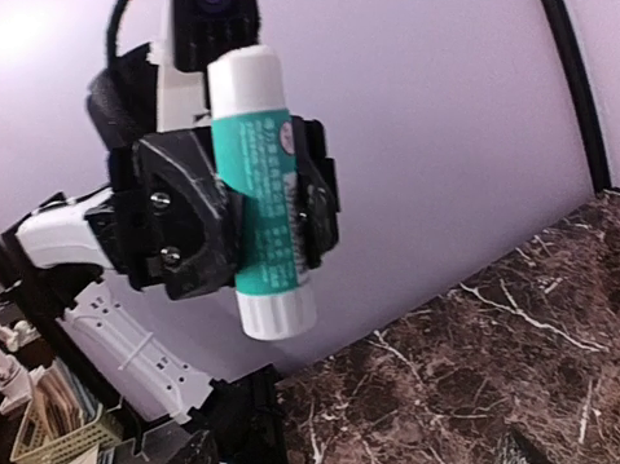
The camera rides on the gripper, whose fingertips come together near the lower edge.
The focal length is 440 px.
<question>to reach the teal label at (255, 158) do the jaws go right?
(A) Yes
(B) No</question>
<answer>(B)</answer>
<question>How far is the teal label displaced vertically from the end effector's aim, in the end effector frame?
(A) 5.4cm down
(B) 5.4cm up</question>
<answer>(B)</answer>
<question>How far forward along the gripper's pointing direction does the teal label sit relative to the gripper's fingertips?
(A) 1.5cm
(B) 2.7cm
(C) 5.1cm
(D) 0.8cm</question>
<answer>(C)</answer>
